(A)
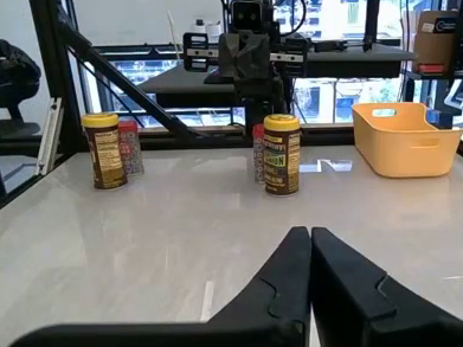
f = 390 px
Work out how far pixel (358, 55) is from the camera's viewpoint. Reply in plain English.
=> Maybe 1.011 m.
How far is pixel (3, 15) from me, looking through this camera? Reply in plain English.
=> 2.522 m, roughly.
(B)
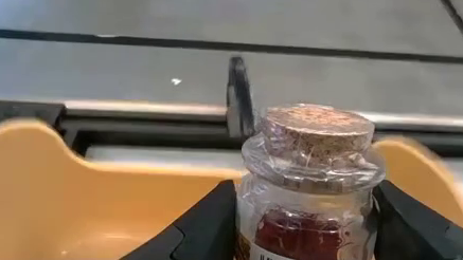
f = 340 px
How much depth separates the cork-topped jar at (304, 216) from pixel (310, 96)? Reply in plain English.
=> 1.454 m behind.
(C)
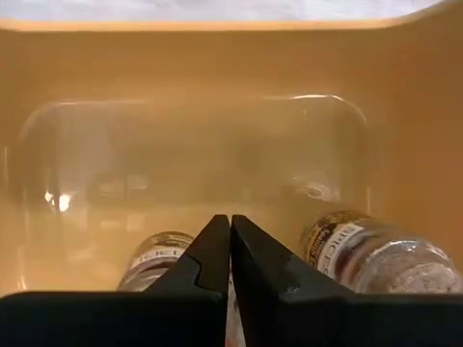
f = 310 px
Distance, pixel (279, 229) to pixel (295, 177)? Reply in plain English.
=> ~0.027 m
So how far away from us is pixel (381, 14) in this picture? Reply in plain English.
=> Around 0.156 m.
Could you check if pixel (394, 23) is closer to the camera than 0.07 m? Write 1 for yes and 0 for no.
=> 0
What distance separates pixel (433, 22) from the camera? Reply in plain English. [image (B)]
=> 1.960 m, roughly.
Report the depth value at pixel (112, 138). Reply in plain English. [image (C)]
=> Approximately 0.138 m.
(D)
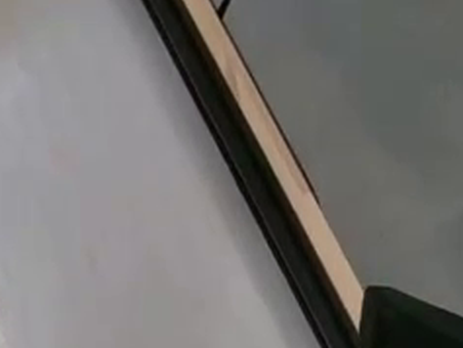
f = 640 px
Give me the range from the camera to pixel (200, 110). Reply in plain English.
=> 0.446 m or so.
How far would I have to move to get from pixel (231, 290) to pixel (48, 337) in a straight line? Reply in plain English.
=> It comes to 0.122 m.
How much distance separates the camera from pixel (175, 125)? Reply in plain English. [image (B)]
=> 0.247 m.
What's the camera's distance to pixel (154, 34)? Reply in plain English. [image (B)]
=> Around 1.841 m.
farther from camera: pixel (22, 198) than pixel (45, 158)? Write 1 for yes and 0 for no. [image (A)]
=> 0
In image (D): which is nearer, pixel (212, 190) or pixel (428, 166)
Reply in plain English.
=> Pixel (212, 190) sits closer.
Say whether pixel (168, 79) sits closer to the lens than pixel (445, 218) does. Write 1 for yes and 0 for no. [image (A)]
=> 0
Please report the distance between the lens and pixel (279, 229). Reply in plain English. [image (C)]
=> The camera is 0.154 m from pixel (279, 229).
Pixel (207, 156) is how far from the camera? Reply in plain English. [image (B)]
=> It's roughly 0.239 m from the lens.
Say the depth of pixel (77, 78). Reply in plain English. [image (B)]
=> The camera is 1.612 m from pixel (77, 78).
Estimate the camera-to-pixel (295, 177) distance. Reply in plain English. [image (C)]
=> It's about 0.153 m away.
